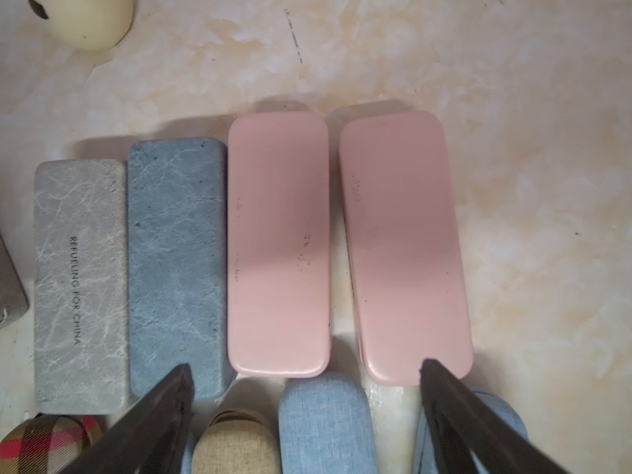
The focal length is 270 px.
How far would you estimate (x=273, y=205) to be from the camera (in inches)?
7.13

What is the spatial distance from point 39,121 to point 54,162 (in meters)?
0.075

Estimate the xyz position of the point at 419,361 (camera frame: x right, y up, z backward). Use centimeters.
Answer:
(6.6, -7.5, -17.6)

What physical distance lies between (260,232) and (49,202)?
15.1 centimetres

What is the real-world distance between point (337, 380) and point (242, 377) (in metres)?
0.079

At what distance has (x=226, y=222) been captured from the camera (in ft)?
0.594

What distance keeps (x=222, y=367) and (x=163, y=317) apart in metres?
0.051

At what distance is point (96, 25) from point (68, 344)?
21.8cm

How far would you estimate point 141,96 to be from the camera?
21.4 centimetres

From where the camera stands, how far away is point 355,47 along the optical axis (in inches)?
8.40

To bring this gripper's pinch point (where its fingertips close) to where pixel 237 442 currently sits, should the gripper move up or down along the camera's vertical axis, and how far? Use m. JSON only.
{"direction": "down", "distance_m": 0.076}

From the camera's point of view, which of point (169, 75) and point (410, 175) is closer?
point (410, 175)

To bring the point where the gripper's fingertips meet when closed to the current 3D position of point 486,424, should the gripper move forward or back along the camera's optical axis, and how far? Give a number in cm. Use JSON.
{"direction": "back", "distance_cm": 2.6}

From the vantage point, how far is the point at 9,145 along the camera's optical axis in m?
0.214

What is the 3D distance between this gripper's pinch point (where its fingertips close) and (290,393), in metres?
0.092

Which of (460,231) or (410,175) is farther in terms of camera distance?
(460,231)

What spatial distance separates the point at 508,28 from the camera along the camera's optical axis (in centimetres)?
21.2

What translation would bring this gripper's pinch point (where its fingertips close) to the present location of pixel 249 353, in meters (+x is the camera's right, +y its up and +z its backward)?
(-0.040, -0.023, -0.082)

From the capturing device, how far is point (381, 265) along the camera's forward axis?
0.590 feet

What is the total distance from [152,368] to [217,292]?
66mm

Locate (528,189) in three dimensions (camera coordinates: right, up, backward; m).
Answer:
(0.158, 0.033, -0.207)

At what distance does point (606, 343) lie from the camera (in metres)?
0.202

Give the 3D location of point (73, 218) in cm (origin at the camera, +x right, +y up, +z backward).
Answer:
(-17.0, 1.2, -17.7)

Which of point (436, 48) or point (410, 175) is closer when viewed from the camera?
point (410, 175)

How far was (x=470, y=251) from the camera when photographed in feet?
0.676
